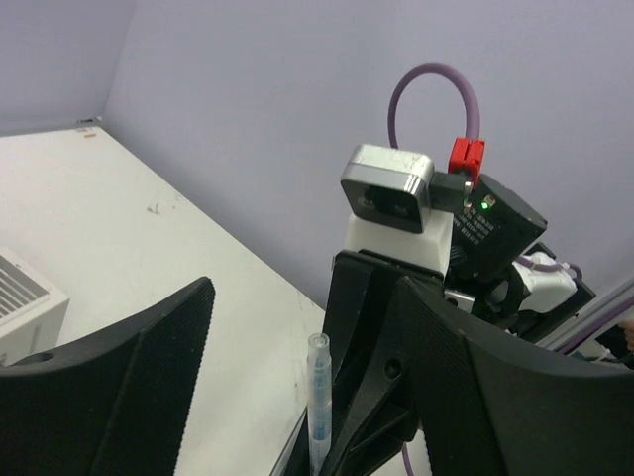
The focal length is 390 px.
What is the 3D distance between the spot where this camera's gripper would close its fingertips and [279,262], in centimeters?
70.9

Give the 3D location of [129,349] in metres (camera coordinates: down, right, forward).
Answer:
(0.024, -0.044, 0.086)

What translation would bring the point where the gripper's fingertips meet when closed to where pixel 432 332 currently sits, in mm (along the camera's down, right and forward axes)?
(1, 39, -40)

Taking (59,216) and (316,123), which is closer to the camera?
(59,216)

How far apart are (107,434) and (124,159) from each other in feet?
2.800

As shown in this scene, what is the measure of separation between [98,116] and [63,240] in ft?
1.408

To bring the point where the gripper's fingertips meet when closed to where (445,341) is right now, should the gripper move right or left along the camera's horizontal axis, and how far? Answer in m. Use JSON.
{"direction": "right", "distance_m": 0.039}

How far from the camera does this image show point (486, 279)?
0.260 metres

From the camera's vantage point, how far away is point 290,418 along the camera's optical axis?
578 millimetres

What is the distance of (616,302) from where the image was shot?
2.035 ft

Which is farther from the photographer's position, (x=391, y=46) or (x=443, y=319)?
(x=391, y=46)

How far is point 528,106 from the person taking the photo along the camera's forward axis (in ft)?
1.948

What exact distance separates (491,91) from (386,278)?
53.3 cm

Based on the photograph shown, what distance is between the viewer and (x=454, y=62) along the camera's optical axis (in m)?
0.610

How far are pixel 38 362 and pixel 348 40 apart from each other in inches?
27.32

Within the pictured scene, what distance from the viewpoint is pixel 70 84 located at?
0.766m

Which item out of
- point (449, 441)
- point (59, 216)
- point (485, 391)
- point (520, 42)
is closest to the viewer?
point (485, 391)

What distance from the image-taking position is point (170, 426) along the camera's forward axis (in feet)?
0.358

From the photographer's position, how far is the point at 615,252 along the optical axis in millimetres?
617

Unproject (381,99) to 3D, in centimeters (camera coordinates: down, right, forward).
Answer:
(-24.5, 10.2, 66.8)

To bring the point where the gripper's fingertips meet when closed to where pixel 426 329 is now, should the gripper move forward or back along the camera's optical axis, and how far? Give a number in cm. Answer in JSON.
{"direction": "back", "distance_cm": 3.4}

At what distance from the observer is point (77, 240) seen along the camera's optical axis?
23.66 inches

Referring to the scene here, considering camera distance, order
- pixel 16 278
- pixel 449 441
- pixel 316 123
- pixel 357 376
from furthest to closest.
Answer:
pixel 316 123 → pixel 16 278 → pixel 357 376 → pixel 449 441

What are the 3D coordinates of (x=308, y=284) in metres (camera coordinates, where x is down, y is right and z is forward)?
(0.094, -0.032, 0.844)

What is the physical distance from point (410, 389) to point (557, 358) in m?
0.138

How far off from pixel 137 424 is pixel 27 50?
32.02 inches

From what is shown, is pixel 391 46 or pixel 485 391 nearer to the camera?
pixel 485 391
